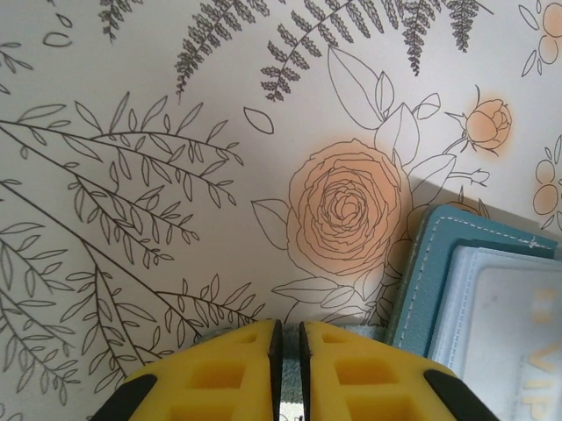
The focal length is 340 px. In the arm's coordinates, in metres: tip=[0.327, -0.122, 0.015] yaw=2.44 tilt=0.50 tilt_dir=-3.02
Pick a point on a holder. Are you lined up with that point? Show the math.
Holder: at (422, 280)
Spot straight below the gripper: (287, 331)
Error right in the picture ≈ 0.039 m
Error up in the picture ≈ 0.013 m
Picture right, in the arm's axes = (cos(yaw), sin(yaw)) = (cos(2.44), sin(2.44)) = (-0.764, 0.645)
Picture up, in the arm's axes = (-sin(yaw), cos(yaw)) = (-0.645, -0.764)
Move = error right × picture right + error up × picture up = 0.039 × (-0.764, 0.645) + 0.013 × (-0.645, -0.764) = (-0.038, 0.015) m
Target = tip + move = (0.327, -0.122) + (-0.038, 0.015) = (0.289, -0.107) m
Distance to move = √((-0.038)² + 0.015²) = 0.041 m
Lined up (within 0.02 m)? 0.041 ≥ 0.02, so no
